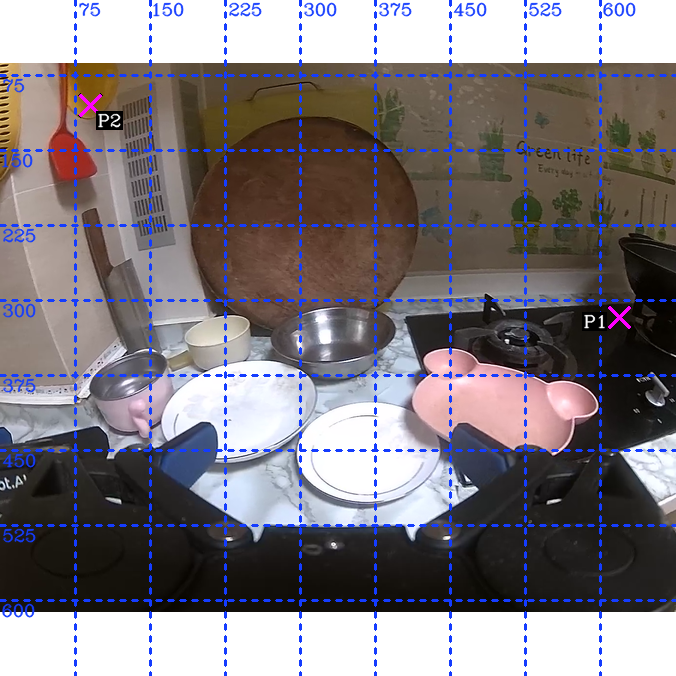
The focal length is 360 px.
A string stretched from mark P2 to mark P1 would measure 42.7 inches.
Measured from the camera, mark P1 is 24.0 inches away.
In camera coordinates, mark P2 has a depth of 15.7 inches.
